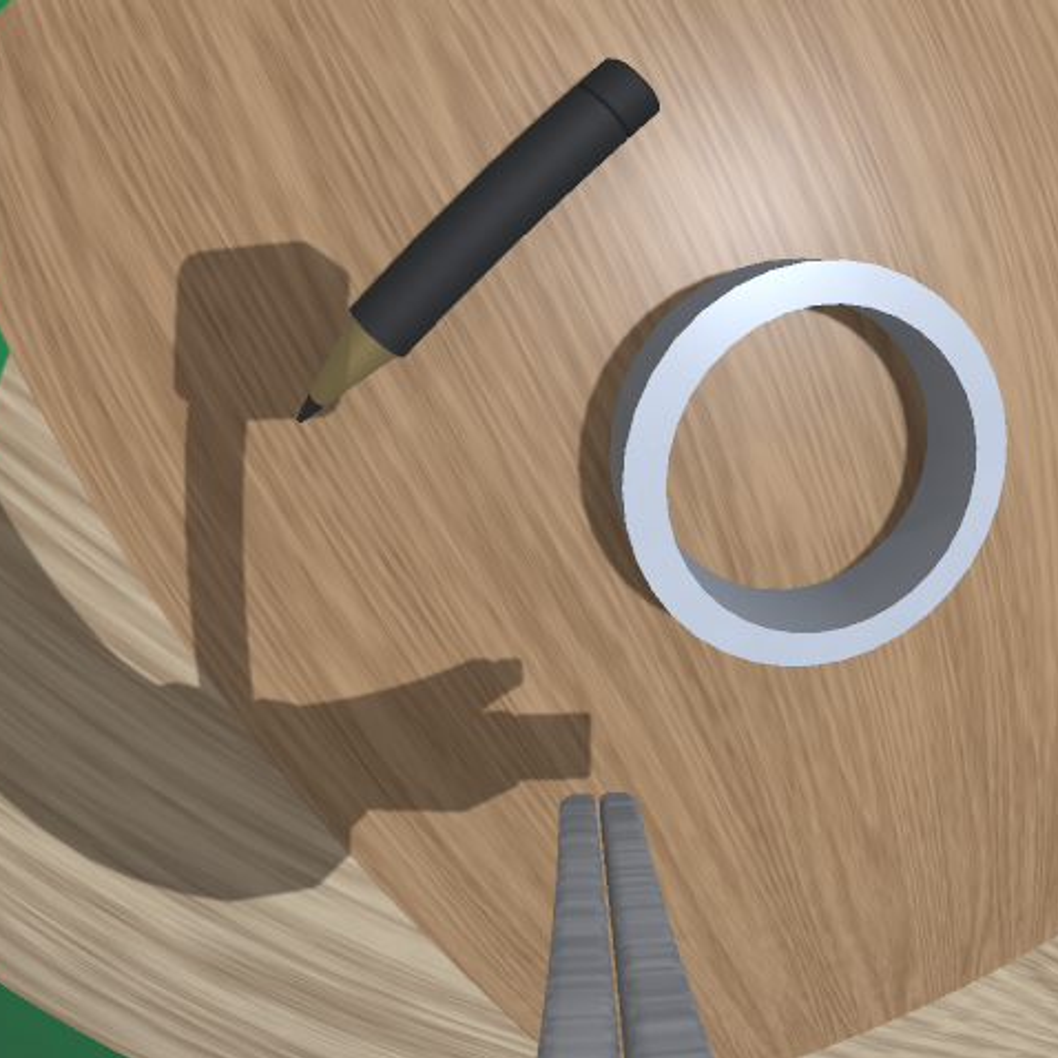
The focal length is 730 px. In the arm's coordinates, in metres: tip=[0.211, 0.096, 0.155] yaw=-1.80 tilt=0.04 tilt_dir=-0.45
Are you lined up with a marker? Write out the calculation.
Marker: pixel (485, 224)
Going straight down, the gripper lands at: (576, 638)
Offset right in the image ≈ -0.019 m
Offset up in the image ≈ 0.102 m
Image right, in the arm's axes = (cos(yaw), sin(yaw)) = (cos(-1.80), sin(-1.80)) = (-0.227, -0.974)
Image up, in the arm's axes = (-sin(yaw), cos(yaw)) = (0.974, -0.227)
Move = offset right × image right + offset up × image up = -0.019 × (-0.227, -0.974) + 0.102 × (0.974, -0.227) = (0.104, -0.005) m
New position = tip + move = (0.211, 0.096) + (0.104, -0.005) = (0.315, 0.091) m
Distance to move = √(0.104² + (-0.005)²) = 0.104 m
Lined up (within 0.02 m)? 0.104 ≥ 0.02, so no
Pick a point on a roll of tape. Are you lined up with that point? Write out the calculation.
Roll of tape: pixel (928, 521)
Going straight down, the gripper lands at: (576, 638)
Offset right in the image ≈ 0.089 m
Offset up in the image ≈ 0.035 m
Image right, in the arm's axes = (cos(yaw), sin(yaw)) = (cos(-1.80), sin(-1.80)) = (-0.227, -0.974)
Image up, in the arm's axes = (-sin(yaw), cos(yaw)) = (0.974, -0.227)
Move = offset right × image right + offset up × image up = 0.089 × (-0.227, -0.974) + 0.035 × (0.974, -0.227) = (0.014, -0.095) m
New position = tip + move = (0.211, 0.096) + (0.014, -0.095) = (0.225, 0.001) m
Distance to move = √(0.014² + (-0.095)²) = 0.096 m
Lined up (within 0.02 m)? 0.096 ≥ 0.02, so no
